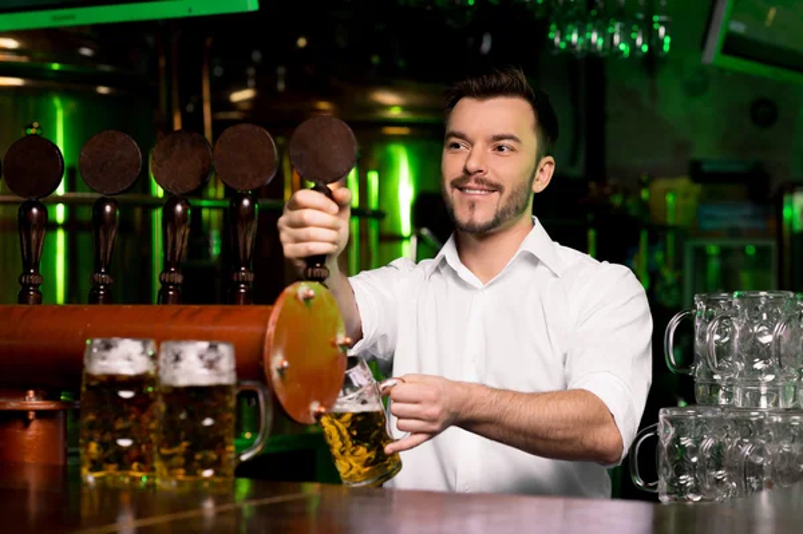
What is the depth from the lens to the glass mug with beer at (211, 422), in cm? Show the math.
Opposite edges: (212, 341), (212, 485)
Physical span across the view ≈ 15.8 cm
Span in pixels = 485 − 341 = 144 px
Focal length ≈ 1220 px
Distance = focal length × physical span / span in pixels = 1220 × 15.8 / 144 = 133.9 cm
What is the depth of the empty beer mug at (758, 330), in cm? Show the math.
Opposite edges: (706, 336), (799, 336)
Physical span across the view ≈ 15.8 cm
Span in pixels = 799 − 706 = 93 px
Distance = focal length × physical span / span in pixels = 1220 × 15.8 / 93 = 207.3 cm
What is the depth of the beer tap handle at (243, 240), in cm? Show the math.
Opposite edges: (244, 191), (243, 304)
Physical span across the view ≈ 15.1 cm
Span in pixels = √((244 − 243)² + (304 − 191)²) = 113 px
Distance = focal length × physical span / span in pixels = 1220 × 15.1 / 113 = 163.0 cm
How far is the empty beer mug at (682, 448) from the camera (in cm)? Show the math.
Opposite edges: (676, 407), (676, 501)
Physical span across the view ≈ 15.4 cm
Span in pixels = 501 − 407 = 94 px
Distance = focal length × physical span / span in pixels = 1220 × 15.4 / 94 = 199.9 cm
